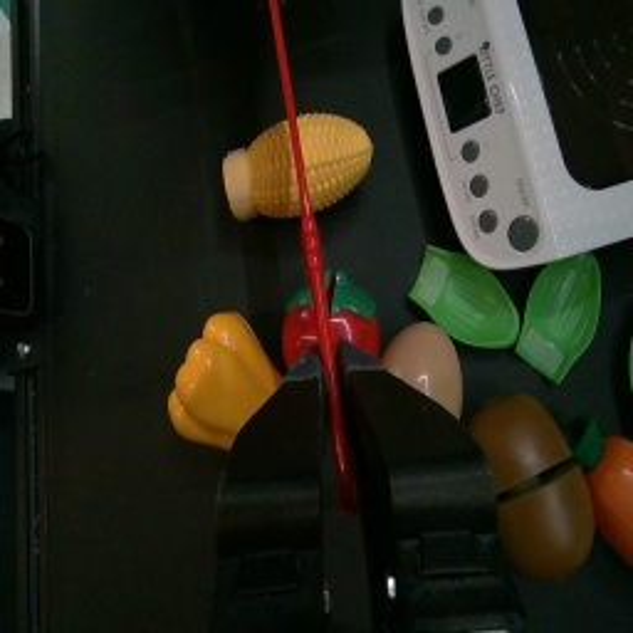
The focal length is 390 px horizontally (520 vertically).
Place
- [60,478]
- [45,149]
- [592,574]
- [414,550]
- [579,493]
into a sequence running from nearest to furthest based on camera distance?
[414,550] → [579,493] → [592,574] → [60,478] → [45,149]

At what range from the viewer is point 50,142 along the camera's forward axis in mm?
258

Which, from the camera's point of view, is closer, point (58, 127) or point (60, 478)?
point (60, 478)

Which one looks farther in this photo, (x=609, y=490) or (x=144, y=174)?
(x=144, y=174)

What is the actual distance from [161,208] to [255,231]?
0.062 m

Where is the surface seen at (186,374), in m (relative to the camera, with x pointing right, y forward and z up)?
(-0.058, 0.172, -0.020)

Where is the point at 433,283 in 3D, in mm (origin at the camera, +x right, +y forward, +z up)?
(64, 217, 13)

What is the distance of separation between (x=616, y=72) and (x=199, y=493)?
27.9cm

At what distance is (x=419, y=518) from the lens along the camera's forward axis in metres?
0.072

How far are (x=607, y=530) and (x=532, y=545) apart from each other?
1.79 inches

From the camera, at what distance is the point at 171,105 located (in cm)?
25.5

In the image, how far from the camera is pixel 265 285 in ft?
0.754

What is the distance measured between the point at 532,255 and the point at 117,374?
0.232 m

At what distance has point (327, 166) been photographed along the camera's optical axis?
0.202 meters

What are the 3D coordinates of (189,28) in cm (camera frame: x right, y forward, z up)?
(-8.9, 26.5, 14.8)

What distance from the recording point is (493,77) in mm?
204

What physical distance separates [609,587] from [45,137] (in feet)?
1.263

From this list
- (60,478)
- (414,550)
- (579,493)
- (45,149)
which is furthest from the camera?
(45,149)

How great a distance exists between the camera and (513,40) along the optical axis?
0.203 m

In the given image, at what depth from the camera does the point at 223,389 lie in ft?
0.569

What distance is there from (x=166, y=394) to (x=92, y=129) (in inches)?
5.75

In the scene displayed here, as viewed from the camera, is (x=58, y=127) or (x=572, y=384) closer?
(x=572, y=384)

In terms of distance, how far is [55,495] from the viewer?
8.63 inches
